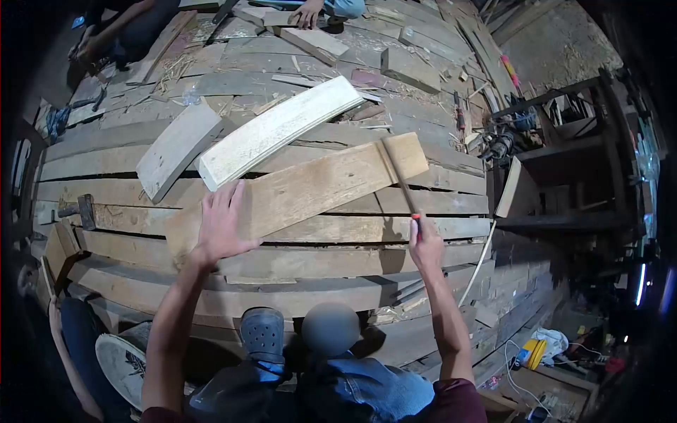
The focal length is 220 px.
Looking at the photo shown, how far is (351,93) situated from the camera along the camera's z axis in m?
0.551

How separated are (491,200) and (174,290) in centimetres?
120.2

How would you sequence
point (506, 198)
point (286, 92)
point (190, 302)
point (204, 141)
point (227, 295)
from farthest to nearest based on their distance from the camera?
point (506, 198), point (286, 92), point (227, 295), point (204, 141), point (190, 302)

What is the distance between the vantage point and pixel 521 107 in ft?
2.883

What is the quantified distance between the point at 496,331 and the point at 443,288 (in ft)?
3.456

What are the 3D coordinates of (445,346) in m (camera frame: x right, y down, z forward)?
(0.212, 0.283, 0.347)

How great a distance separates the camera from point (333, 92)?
533mm

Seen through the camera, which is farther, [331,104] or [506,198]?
[506,198]

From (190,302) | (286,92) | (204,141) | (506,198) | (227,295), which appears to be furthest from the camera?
(506,198)

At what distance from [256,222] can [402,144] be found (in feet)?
1.307

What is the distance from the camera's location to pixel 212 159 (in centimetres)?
41.9

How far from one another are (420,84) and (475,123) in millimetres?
398

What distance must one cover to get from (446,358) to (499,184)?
89.9cm

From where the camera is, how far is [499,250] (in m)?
0.942

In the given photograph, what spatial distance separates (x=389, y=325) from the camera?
0.696 meters

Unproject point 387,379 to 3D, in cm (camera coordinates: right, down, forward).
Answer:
(6.4, 24.5, 23.7)

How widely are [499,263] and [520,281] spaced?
427 mm

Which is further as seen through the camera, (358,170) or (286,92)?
(286,92)

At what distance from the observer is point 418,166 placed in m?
0.552

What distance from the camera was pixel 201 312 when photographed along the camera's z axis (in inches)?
16.82

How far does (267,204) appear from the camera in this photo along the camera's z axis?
42.2 cm

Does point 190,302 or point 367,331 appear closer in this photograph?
point 190,302

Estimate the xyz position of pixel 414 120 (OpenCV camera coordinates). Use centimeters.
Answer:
(29.0, -36.4, 79.4)
